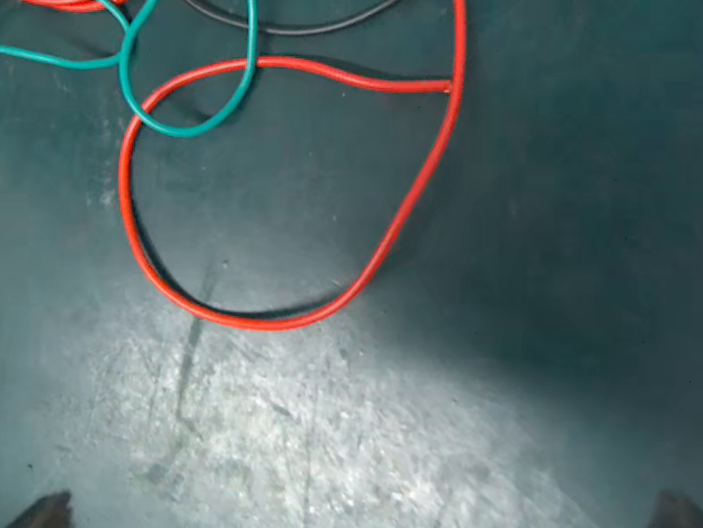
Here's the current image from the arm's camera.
From where the picture was taken, the surface at column 436, row 473 is about 19 centimetres away.
From where the picture was taken, the surface at column 389, row 88 is about 18 centimetres away.
From where the picture was taken, the surface at column 295, row 492 is about 20 centimetres away.
From where the picture was taken, the surface at column 88, row 438 is about 22 centimetres away.
From where the picture was taken, the surface at column 45, row 376 is about 22 centimetres away.
